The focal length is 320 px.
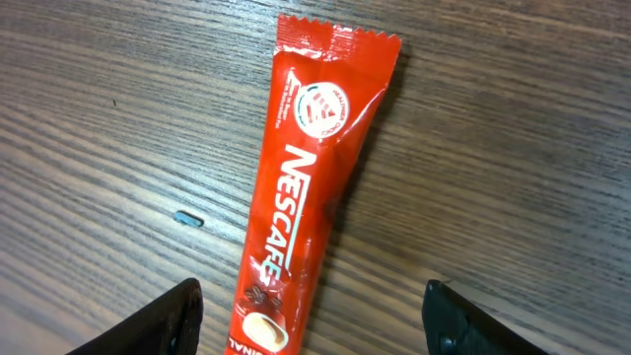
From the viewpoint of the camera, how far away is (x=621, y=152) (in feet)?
0.263

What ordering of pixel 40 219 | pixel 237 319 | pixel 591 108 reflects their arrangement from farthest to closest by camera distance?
pixel 40 219
pixel 237 319
pixel 591 108

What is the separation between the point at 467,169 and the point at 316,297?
69 millimetres

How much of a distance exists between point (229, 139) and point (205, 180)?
0.064 feet

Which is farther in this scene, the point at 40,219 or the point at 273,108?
the point at 40,219

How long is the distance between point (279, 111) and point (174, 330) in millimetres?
63

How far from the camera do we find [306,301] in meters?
0.109

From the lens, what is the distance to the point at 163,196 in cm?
12.5

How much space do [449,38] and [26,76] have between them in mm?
157

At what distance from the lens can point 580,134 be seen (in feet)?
0.267

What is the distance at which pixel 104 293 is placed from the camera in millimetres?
152

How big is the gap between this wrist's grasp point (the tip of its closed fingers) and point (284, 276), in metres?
0.015

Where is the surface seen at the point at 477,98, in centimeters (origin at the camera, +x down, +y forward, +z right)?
(-2.1, 8.5, 4.4)

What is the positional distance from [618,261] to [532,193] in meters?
0.029

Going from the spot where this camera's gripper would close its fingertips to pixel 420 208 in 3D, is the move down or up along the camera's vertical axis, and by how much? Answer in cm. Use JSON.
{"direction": "up", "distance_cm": 2.5}

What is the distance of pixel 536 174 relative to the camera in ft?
0.284

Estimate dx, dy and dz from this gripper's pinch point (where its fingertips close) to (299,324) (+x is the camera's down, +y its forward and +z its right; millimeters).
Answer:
(18, 18, -4)

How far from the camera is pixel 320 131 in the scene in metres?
0.088

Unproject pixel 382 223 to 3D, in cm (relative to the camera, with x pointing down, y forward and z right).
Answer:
(1.5, 10.3, 2.2)

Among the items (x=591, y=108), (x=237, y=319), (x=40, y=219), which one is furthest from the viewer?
(x=40, y=219)

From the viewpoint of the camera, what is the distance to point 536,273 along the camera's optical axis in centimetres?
9.4

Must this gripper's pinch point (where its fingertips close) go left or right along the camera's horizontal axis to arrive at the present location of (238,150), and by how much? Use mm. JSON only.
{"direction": "left", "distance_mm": 25}

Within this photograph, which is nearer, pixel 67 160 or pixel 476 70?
pixel 476 70

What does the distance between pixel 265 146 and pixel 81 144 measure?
0.086 meters

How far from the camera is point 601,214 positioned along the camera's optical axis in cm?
8.5

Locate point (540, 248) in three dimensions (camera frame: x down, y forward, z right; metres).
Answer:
(0.021, 0.092, 0.066)

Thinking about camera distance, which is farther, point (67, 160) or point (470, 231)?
point (67, 160)
